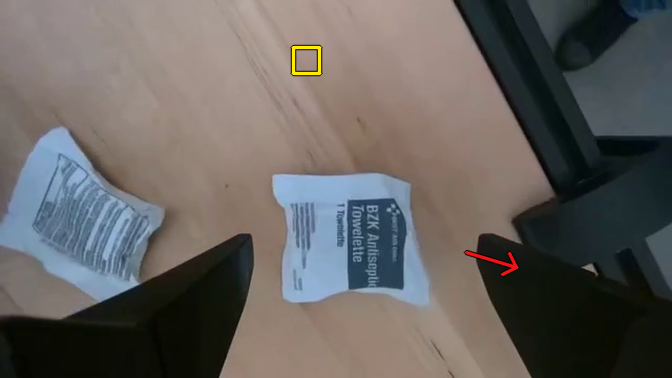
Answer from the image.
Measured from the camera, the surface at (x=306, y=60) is 12.2cm away.
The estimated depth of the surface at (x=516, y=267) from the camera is 8.8cm.
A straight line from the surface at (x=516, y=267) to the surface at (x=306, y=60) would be 9.5cm long.
